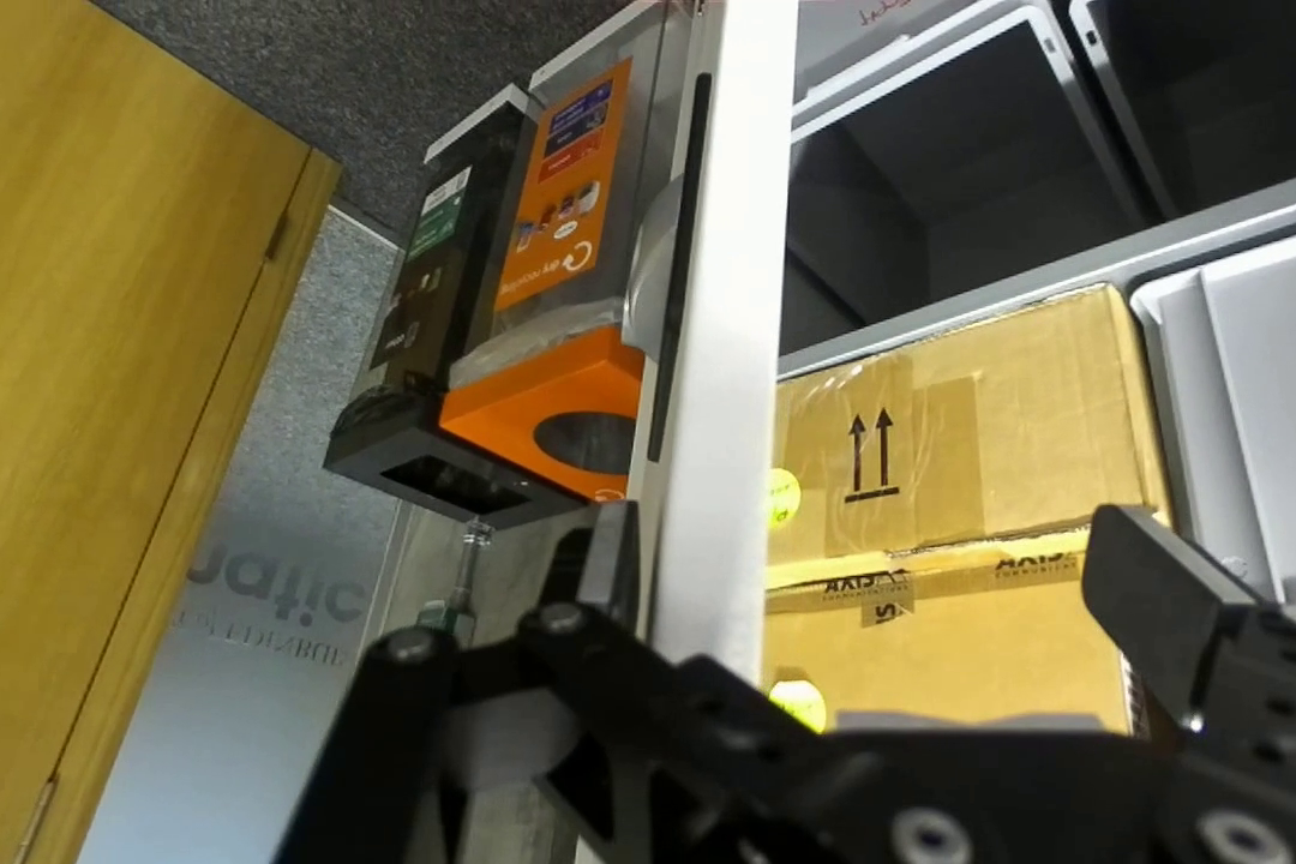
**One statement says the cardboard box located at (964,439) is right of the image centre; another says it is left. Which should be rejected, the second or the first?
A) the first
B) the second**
B

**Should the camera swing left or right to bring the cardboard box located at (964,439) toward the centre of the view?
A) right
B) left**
A

